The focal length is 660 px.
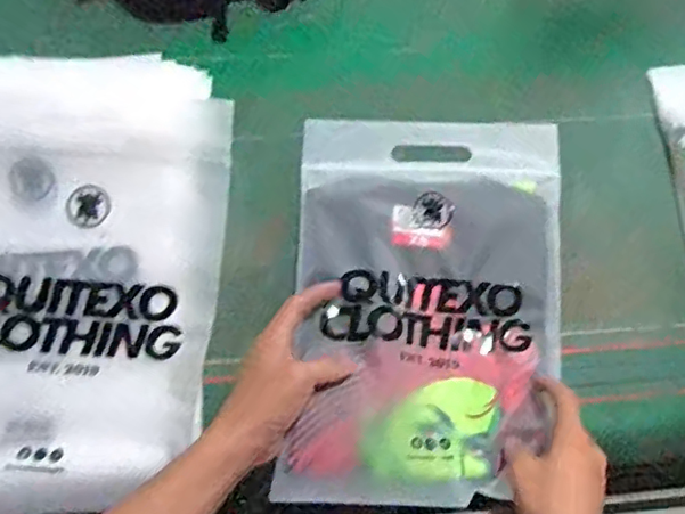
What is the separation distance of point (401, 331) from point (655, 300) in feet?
0.798

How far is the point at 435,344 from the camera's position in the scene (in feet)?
1.935

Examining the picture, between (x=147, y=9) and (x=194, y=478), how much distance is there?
1.568 feet

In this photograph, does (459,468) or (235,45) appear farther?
(235,45)

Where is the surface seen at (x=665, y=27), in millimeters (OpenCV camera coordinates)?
(369, -264, 720)

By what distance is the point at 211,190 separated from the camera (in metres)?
0.625

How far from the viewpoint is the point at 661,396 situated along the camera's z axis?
0.555 m

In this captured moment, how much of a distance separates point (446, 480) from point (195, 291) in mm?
272

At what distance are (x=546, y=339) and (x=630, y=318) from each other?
87 millimetres

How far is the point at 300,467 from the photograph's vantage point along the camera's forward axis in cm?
52.9

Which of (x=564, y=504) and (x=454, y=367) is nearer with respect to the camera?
(x=564, y=504)

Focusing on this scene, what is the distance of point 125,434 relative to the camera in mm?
586

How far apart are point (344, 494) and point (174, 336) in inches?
7.84

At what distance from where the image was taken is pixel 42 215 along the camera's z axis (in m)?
0.646

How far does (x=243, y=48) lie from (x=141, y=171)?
0.172 metres

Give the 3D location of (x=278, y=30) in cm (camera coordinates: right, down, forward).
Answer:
(-6.0, -23.0, 71.5)

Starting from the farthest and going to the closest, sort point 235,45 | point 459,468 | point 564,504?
1. point 235,45
2. point 459,468
3. point 564,504

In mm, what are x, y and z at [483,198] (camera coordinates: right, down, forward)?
(138, -56, 630)

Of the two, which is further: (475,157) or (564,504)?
(475,157)

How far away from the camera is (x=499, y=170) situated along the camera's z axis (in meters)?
0.637

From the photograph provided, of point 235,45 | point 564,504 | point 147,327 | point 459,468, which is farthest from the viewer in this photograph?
point 235,45

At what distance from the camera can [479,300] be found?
59.8 cm

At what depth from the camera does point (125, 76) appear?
652 mm
